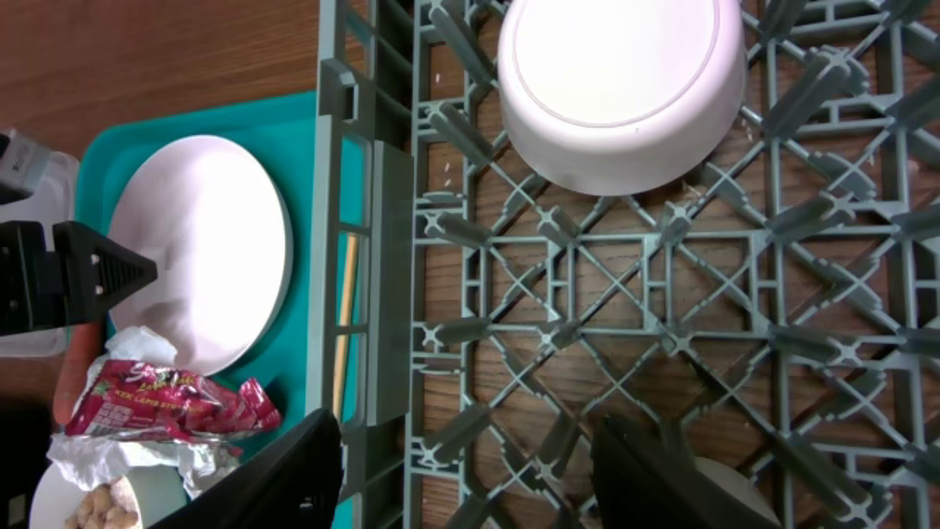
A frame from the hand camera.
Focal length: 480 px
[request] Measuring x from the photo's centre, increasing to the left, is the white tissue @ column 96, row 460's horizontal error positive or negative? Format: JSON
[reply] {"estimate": "positive"}
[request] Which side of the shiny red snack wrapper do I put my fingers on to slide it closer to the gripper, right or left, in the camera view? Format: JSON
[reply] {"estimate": "left"}
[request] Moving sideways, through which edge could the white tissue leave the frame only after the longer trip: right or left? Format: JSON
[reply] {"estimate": "right"}
